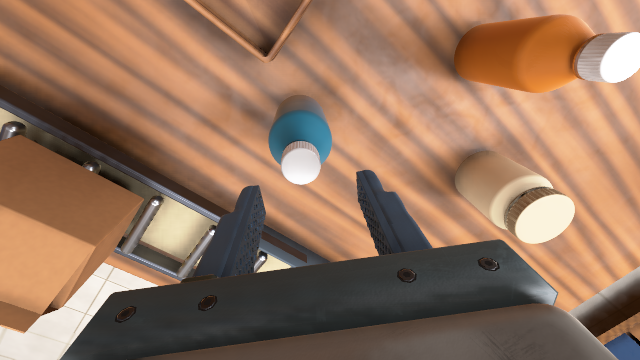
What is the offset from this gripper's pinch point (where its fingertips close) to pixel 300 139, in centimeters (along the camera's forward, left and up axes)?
(3.6, 0.8, 3.7)

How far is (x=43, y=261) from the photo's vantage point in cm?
20.8

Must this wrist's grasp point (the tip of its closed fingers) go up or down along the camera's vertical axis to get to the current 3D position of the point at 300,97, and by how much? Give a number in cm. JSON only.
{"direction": "up", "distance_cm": 9.3}

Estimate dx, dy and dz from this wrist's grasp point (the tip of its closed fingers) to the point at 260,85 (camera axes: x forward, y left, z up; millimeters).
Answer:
(133, 59, 110)

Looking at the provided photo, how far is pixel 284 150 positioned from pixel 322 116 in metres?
0.062

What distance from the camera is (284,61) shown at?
0.288 metres

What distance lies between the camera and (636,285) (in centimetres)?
168.3

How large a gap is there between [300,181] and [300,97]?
0.405 feet

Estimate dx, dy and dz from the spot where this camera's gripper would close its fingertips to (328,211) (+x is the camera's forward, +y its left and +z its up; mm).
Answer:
(209, -18, -36)

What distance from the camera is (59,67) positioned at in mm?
276

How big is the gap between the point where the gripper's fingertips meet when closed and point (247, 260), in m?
0.060

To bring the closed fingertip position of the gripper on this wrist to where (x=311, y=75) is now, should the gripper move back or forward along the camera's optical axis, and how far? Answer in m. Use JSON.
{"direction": "forward", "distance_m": 0.132}

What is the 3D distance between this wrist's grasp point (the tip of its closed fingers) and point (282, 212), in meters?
0.213

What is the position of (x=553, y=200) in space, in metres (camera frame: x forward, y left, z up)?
(0.254, -0.218, -0.019)

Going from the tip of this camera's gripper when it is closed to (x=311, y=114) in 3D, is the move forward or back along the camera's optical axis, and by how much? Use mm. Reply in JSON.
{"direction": "forward", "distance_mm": 60}

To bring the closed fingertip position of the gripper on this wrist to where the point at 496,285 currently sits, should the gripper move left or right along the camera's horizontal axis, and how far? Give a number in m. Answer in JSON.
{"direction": "right", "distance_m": 0.047}

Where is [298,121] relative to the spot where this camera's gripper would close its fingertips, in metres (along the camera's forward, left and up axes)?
(0.053, 0.011, 0.054)

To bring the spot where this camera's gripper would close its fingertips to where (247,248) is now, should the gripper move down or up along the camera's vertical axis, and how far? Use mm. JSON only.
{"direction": "down", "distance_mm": 22}

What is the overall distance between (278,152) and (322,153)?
0.117ft

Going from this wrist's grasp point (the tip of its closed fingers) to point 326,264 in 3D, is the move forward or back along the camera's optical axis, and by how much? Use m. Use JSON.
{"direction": "back", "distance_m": 0.088}
